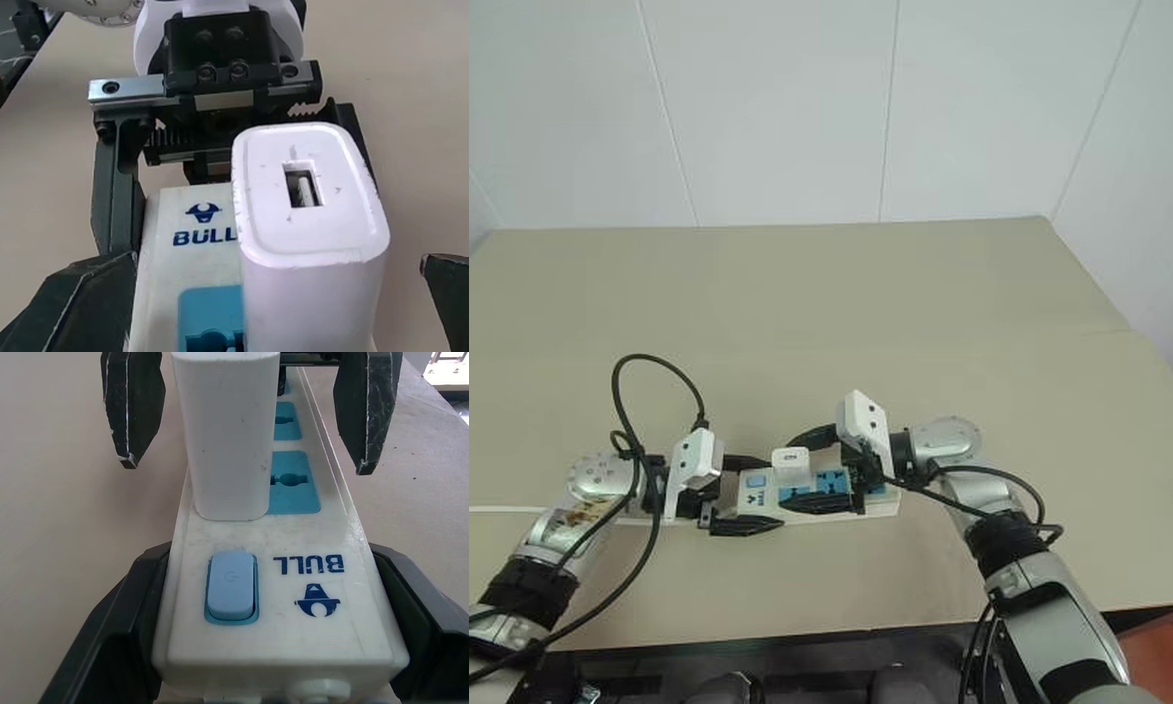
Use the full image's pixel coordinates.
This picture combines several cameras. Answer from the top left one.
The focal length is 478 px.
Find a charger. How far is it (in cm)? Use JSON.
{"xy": [304, 280], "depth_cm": 7.2}
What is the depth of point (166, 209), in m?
0.145
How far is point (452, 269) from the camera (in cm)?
9.3
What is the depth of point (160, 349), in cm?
10.9
